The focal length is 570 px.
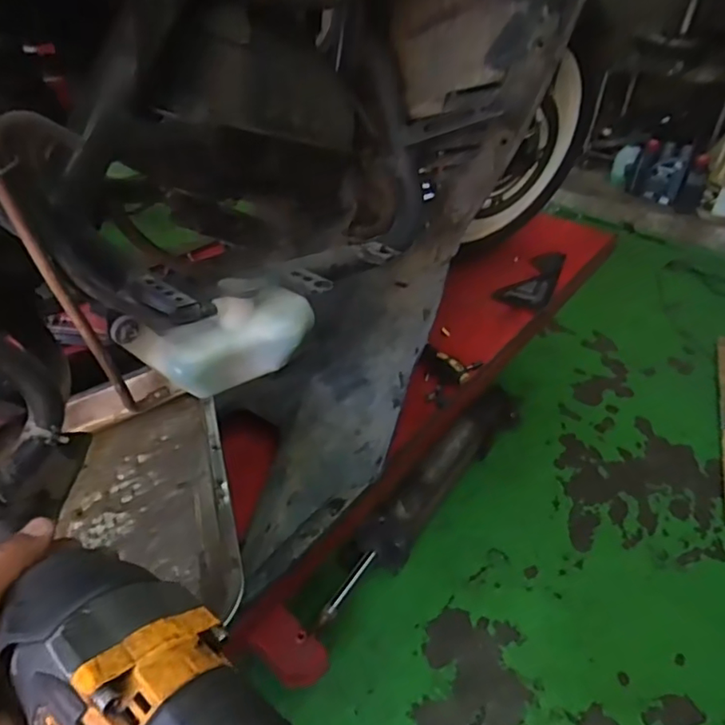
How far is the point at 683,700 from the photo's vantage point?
90.0 cm

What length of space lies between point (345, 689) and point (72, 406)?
602mm

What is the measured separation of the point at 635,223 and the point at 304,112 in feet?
5.97

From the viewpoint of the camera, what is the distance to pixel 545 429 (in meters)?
1.33

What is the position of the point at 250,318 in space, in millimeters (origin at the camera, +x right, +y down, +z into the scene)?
(-87, -34, 441)

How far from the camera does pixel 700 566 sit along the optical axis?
1.10 meters

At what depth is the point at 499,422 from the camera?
4.249 ft

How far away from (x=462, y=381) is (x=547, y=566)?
1.689 feet

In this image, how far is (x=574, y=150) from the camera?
0.99 metres

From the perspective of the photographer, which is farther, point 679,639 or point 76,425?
point 679,639

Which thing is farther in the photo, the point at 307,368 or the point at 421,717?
the point at 421,717

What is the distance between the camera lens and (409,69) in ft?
2.23

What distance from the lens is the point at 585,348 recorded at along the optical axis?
1.55 metres

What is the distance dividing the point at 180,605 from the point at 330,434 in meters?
0.38

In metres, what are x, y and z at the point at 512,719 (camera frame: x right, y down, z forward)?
(0.228, 0.543, 0.864)

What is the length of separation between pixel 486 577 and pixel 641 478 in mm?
468

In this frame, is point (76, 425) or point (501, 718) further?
point (501, 718)

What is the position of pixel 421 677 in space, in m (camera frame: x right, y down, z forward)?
(0.094, 0.504, 0.907)

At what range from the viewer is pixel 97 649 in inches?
9.32

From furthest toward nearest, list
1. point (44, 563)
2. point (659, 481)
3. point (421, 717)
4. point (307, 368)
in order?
point (659, 481) > point (421, 717) > point (307, 368) > point (44, 563)

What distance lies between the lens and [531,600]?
1011mm

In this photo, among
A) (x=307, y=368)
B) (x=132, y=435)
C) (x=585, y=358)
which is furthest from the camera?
(x=585, y=358)

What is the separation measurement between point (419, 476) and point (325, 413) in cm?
42.4
